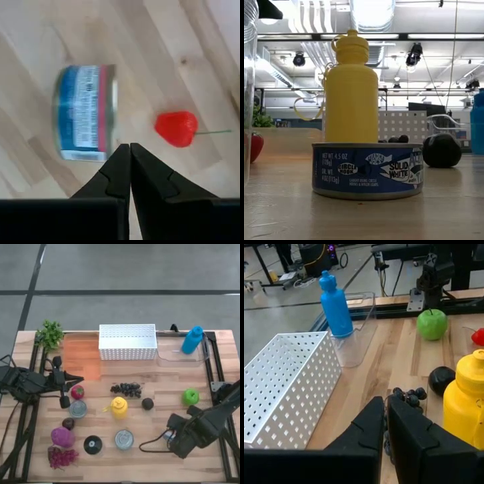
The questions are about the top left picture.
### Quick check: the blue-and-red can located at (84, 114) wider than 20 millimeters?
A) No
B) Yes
B

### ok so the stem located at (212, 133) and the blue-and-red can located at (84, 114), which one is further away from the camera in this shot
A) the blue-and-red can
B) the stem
B

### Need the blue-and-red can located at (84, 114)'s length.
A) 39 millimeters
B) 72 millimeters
B

